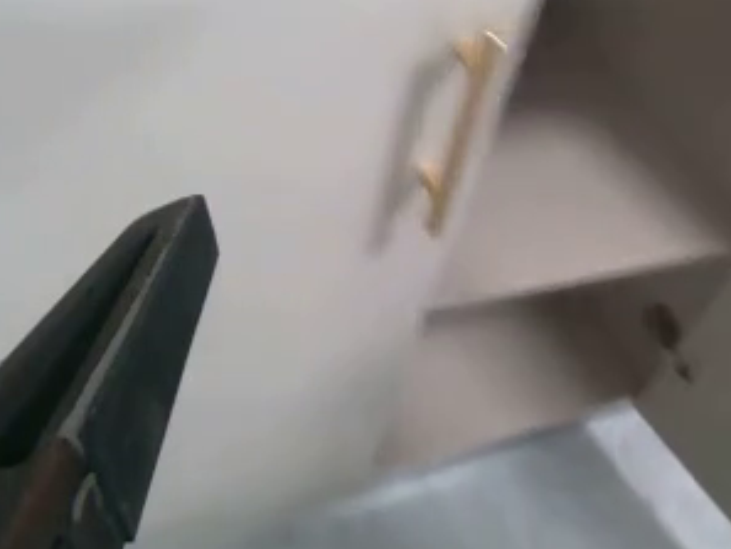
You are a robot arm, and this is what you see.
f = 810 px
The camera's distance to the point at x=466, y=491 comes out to 98.0 cm.
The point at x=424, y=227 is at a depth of 47.1 cm.
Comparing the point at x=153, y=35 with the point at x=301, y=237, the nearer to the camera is the point at x=153, y=35.
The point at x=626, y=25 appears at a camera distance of 84.6 cm.
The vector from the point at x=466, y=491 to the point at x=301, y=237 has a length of 60.1 cm.
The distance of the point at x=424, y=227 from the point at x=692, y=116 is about 44.0 cm.
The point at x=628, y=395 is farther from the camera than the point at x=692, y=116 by 14.9 cm.
